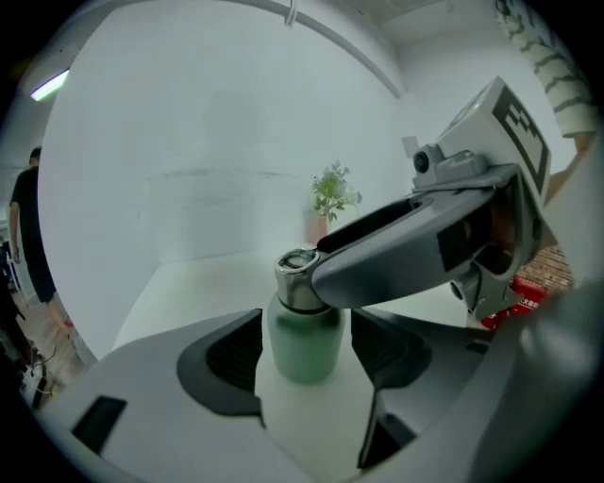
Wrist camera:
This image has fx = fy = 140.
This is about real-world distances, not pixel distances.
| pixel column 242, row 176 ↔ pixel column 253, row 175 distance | 4.0 cm |
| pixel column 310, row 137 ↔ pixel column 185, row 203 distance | 54.6 cm |
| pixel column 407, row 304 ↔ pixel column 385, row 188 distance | 97.5 cm |
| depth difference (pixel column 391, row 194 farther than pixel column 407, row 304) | 77.7 cm |
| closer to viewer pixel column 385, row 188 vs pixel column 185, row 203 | pixel column 185, row 203 |
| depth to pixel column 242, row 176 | 43.7 cm |
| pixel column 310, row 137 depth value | 53.8 cm |
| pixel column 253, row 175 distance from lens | 45.7 cm |
